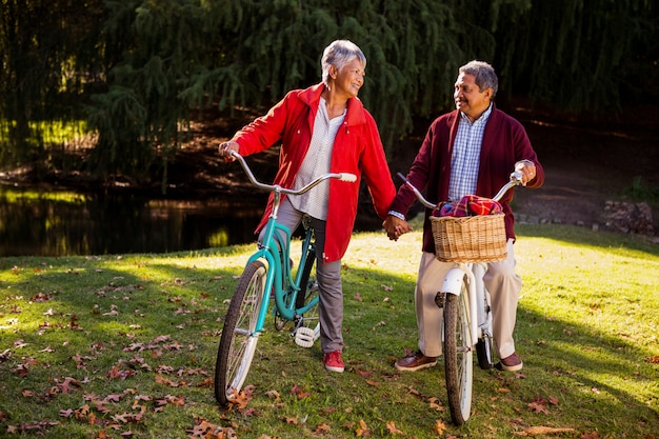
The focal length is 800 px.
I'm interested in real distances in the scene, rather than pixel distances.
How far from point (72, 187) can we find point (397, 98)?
851cm

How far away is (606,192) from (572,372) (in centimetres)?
1101

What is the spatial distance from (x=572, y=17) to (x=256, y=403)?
12.5m

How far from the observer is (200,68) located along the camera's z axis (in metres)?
12.7

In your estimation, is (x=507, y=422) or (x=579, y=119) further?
(x=579, y=119)

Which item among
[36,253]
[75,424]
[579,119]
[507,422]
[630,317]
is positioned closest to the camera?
[75,424]

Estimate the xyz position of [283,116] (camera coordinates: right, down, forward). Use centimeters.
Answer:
(-25, -56, 437)

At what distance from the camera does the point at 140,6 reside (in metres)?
12.9

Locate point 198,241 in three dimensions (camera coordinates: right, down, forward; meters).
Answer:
(-2.19, 0.37, 13.38)

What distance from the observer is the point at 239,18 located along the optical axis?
12.0 metres

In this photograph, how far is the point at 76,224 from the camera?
14.3m

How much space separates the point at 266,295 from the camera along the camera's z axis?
3936 mm

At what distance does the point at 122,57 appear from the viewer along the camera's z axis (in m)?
14.7

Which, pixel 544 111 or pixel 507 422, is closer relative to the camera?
pixel 507 422

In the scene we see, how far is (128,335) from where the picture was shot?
534 cm

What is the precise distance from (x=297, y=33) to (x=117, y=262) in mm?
4773

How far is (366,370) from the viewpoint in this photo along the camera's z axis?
16.1 feet

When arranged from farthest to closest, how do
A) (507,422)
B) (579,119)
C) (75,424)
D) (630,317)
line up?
(579,119), (630,317), (507,422), (75,424)

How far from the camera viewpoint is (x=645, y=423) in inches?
184

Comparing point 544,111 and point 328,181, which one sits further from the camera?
point 544,111

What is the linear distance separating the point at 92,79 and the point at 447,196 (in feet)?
40.3

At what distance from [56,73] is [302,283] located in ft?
38.5

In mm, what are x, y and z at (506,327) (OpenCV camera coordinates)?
(1050, 642, 4746)
